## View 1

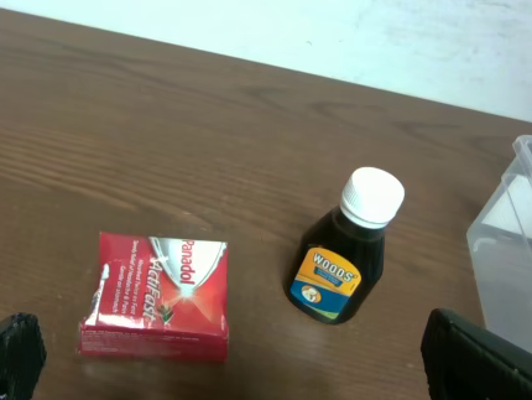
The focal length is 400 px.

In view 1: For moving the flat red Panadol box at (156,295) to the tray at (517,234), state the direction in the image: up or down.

up

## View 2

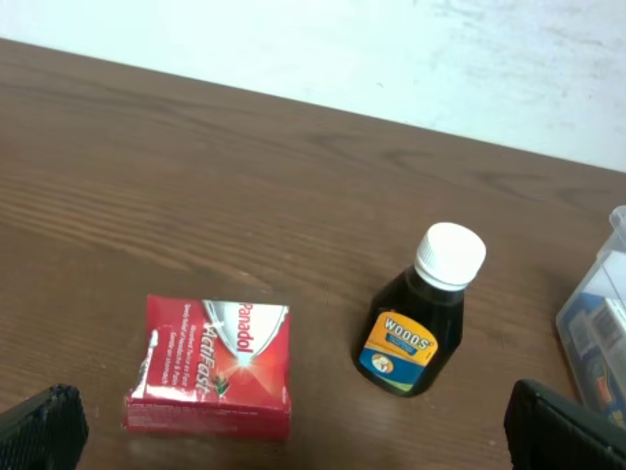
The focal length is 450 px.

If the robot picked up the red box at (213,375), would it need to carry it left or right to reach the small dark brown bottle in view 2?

right

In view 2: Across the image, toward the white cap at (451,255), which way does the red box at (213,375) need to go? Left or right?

right

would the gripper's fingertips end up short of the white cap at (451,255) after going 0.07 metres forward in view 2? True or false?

true

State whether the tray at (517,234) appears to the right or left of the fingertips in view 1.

right

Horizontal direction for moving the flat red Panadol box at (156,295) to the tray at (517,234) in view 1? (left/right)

right

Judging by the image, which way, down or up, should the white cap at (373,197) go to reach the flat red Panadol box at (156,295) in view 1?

down

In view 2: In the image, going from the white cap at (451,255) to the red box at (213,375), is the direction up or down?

down

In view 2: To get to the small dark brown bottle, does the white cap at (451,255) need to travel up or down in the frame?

down

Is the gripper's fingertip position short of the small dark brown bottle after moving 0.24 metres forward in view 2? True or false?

false

